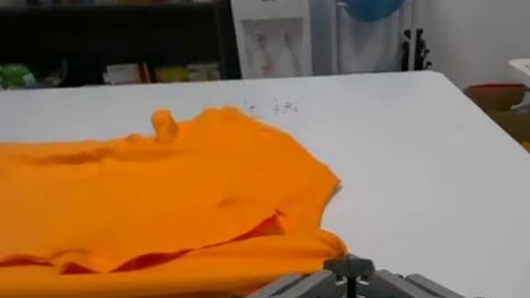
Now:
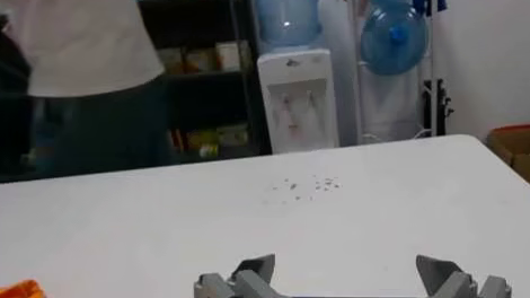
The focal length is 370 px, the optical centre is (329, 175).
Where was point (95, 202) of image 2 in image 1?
[39, 114]
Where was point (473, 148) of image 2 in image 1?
[438, 83]
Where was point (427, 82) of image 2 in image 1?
[407, 32]
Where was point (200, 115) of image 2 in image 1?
[169, 50]
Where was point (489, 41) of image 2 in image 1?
out of view
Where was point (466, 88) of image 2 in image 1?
[446, 41]
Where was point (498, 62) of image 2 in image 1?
[481, 16]
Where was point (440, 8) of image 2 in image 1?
out of view
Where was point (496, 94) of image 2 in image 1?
[476, 50]
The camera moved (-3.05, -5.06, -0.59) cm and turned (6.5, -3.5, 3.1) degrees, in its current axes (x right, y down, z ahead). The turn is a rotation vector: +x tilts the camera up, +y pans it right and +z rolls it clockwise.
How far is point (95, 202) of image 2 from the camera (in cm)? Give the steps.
In image 1: (39, 114)
Lens distortion: small
Corrected for the turn = (39, 114) rotated by (-6.5, 3.5, -3.1) degrees = (75, 172)
Parallax in y = 172 - 202 = -30 px
Pixels from centre = 172 - 175 = -3 px
Depth = (focal length × move down - pixels from centre × move ahead) / parallax = (370 × (-5.06) - (-3) × (-0.59)) / (-30) = (-1872.2 - 1.77) / (-30) = -1873.97 / (-30) = 62.5 cm
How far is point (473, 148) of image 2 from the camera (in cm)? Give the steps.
In image 1: (438, 83)
Lens distortion: small
Corrected for the turn = (438, 83) rotated by (-6.5, 3.5, -3.1) degrees = (456, 119)
Parallax in y = 119 - 148 = -29 px
Pixels from centre = 119 - 175 = -56 px
Depth = (focal length × move down - pixels from centre × move ahead) / parallax = (370 × (-5.06) - (-56) × (-0.59)) / (-29) = (-1872.2 - 33.04) / (-29) = -1905.24 / (-29) = 65.7 cm
